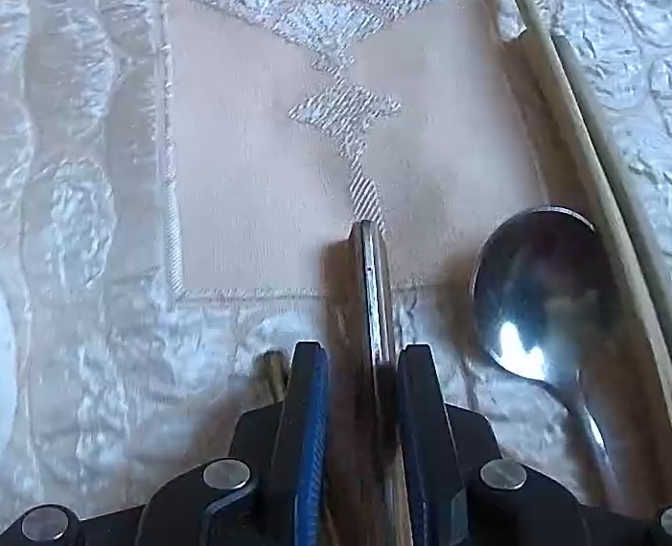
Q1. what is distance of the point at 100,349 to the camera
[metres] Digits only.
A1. 0.139

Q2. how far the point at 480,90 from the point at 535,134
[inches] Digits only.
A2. 0.8

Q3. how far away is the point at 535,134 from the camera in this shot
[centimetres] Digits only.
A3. 15.5

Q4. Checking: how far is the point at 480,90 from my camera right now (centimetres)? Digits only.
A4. 15.8

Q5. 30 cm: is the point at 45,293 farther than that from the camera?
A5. No

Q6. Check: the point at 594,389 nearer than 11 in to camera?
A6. Yes

